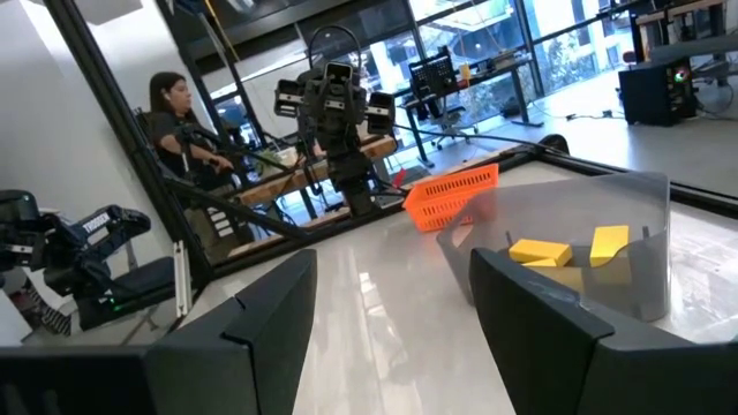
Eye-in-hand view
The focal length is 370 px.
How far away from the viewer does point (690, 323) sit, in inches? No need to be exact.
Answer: 11 in.
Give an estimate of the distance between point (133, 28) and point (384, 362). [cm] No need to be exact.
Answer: 278 cm.
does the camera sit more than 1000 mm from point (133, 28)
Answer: Yep.
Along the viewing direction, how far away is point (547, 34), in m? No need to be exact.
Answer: 4.15 m.
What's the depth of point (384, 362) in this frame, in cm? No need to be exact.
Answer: 37 cm.
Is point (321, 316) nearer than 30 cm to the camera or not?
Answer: Nope.
